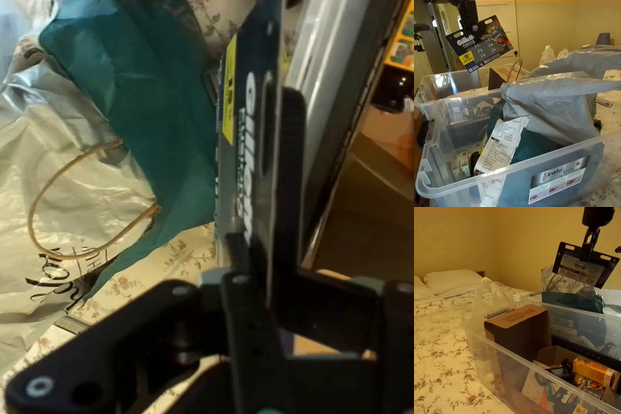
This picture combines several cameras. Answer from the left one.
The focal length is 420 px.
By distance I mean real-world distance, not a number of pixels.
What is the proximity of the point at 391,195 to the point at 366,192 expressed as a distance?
29mm

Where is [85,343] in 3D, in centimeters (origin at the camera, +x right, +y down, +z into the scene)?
(-2.8, 3.2, 9.6)

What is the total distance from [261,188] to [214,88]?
0.373 m

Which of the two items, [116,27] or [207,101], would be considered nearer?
[116,27]

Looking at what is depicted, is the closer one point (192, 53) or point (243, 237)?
point (243, 237)

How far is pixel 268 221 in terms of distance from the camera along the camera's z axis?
13.8 centimetres

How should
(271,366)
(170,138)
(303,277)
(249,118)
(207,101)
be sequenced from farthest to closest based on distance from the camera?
1. (207,101)
2. (170,138)
3. (249,118)
4. (303,277)
5. (271,366)

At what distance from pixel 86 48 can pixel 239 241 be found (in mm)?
273

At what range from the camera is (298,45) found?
30.8 centimetres

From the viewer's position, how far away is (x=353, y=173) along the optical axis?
56.4 cm

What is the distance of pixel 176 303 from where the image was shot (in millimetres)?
114

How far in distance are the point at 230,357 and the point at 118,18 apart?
36.8cm

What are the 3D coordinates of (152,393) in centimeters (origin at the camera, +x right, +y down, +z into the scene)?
(-1.5, 4.9, 11.0)

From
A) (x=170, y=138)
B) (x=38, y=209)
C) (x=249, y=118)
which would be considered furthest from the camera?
(x=170, y=138)

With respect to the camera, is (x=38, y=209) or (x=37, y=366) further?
(x=38, y=209)

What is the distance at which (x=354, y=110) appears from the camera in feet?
1.488

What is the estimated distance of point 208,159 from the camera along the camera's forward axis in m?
0.420

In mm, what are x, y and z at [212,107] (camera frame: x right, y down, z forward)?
(6, -116, 493)

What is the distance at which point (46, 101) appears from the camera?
1.034ft

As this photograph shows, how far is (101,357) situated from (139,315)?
18 mm

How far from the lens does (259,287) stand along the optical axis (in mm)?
126

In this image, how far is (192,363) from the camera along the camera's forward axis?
123mm
